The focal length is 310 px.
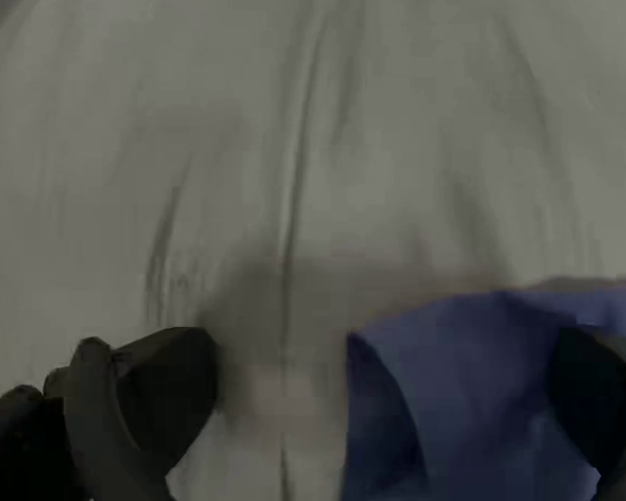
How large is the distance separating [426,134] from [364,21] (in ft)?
0.190

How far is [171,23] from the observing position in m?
0.106

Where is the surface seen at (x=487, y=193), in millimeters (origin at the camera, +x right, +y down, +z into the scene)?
(51, -16, 81)

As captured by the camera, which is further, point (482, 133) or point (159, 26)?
point (159, 26)

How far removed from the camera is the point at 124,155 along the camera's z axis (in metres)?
0.094

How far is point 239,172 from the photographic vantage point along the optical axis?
88 millimetres

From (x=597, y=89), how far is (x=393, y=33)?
0.101 m

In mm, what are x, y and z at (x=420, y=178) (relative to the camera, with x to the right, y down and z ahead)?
(31, -20, 84)

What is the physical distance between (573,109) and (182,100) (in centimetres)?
15.1

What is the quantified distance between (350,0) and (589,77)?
11.9cm

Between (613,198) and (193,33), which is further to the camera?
(193,33)

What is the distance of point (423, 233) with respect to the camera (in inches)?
3.17

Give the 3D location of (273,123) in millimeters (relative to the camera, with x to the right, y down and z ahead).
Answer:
(-13, -38, 91)

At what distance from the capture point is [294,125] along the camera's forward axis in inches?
3.54

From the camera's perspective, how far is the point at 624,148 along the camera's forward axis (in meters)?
0.079

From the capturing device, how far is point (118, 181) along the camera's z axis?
0.304 feet

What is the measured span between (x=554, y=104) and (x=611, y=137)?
3.2cm

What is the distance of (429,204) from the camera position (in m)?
0.082

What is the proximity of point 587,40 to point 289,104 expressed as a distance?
163 millimetres

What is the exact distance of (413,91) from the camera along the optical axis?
0.294 ft
